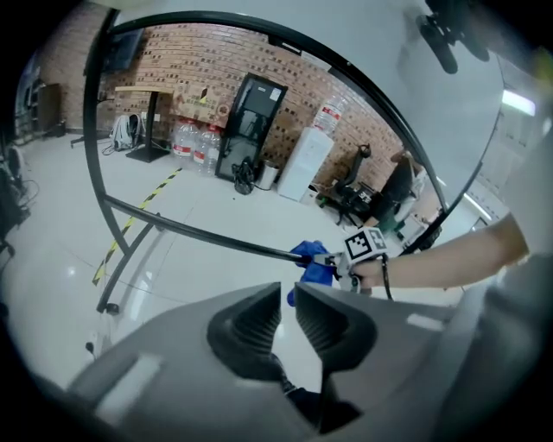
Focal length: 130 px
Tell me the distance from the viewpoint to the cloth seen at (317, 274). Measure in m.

0.342m.

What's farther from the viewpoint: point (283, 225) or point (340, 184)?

Point (340, 184).

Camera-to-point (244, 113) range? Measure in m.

0.915m.

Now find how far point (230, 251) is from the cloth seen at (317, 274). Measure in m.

0.556m.

